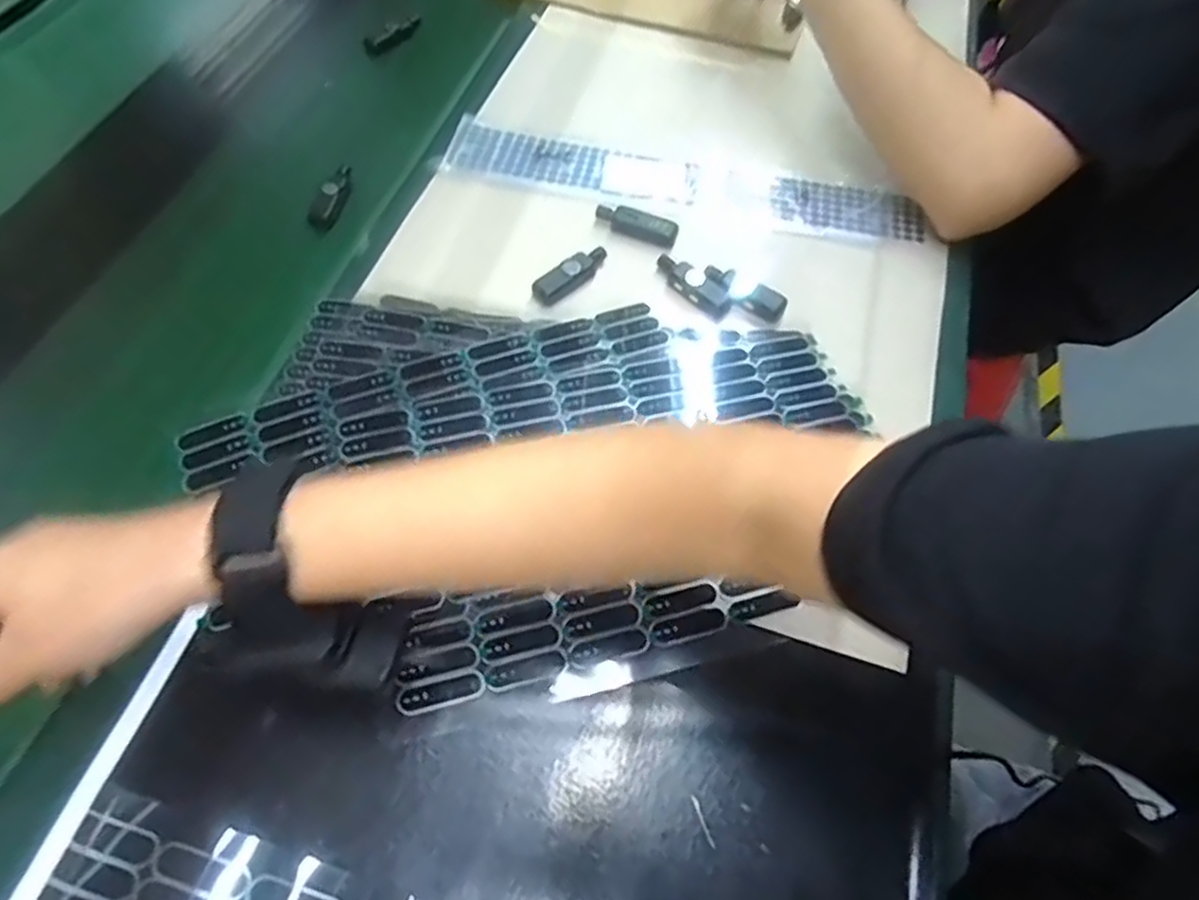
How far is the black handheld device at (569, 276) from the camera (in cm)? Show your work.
Opposite edges: (535, 299), (605, 250)
True size: about 5.6 cm
Apparent size = sqrt((605 - 535)^2 + (299 - 250)^2) = 85 px
Focal length: about 720 px
Depth = focal length * true size / apparent size = 720 * 5.6 / 85 = 47.4 cm
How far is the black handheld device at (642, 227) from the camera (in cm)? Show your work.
Opposite edges: (595, 210), (677, 237)
True size: about 6.0 cm
Apparent size = sqrt((677 - 595)^2 + (237 - 210)^2) = 86 px
Depth = focal length * true size / apparent size = 720 * 6.0 / 86 = 50.2 cm
